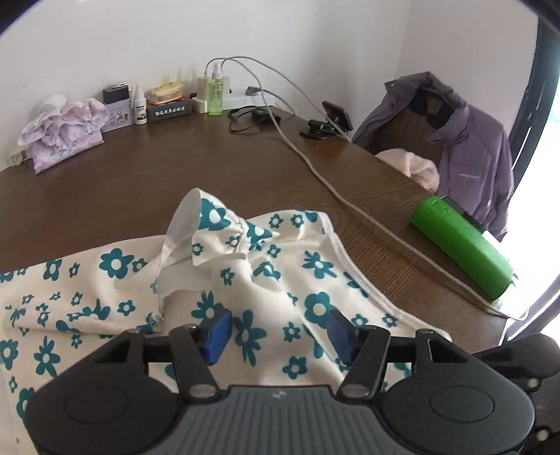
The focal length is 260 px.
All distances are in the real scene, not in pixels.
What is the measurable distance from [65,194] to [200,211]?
0.890ft

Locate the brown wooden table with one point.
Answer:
(140, 182)

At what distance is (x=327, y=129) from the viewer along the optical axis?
1.603ft

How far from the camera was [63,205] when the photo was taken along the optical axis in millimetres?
259

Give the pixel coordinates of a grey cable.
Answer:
[332,189]

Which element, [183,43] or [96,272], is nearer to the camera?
[96,272]

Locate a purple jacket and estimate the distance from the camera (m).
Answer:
(469, 147), 0.557 m

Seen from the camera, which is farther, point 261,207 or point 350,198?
point 350,198

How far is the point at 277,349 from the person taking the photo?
15.1 cm

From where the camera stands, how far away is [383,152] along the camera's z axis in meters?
0.665

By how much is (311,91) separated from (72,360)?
959 mm

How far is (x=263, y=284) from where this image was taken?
190 millimetres

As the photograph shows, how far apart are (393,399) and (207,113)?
2.118ft

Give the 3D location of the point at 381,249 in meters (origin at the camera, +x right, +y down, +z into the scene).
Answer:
(0.110, -0.004, 0.270)

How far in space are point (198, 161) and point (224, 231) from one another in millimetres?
210

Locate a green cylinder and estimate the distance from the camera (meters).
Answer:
(461,245), 0.265 meters

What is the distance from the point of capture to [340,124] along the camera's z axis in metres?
0.501

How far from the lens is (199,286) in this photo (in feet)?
0.644

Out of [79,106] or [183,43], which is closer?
[79,106]

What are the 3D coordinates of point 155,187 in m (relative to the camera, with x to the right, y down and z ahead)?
(-0.160, -0.084, 0.301)

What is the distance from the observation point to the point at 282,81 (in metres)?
0.707
